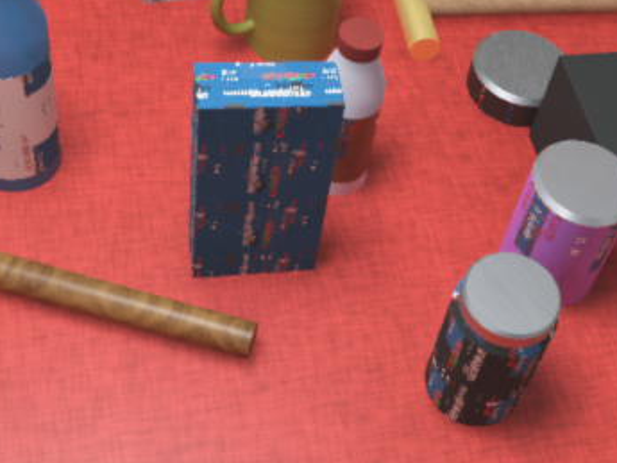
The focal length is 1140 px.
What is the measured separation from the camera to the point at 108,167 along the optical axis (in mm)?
852

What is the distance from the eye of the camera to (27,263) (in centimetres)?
76.9

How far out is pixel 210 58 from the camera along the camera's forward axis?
92.5 cm

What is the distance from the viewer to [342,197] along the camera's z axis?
85.7 centimetres

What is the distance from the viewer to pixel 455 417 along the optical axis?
0.746 meters

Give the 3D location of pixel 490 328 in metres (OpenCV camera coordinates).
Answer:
(0.107, 0.057, 0.661)

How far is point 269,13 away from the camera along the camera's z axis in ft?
2.917

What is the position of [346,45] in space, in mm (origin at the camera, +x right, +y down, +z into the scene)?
(25, -122, 746)

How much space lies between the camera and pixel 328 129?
2.263 feet

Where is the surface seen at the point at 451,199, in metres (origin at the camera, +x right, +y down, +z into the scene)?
(0.109, -0.025, 0.866)

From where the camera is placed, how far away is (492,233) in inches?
33.52

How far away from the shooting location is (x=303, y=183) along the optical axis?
28.75 inches
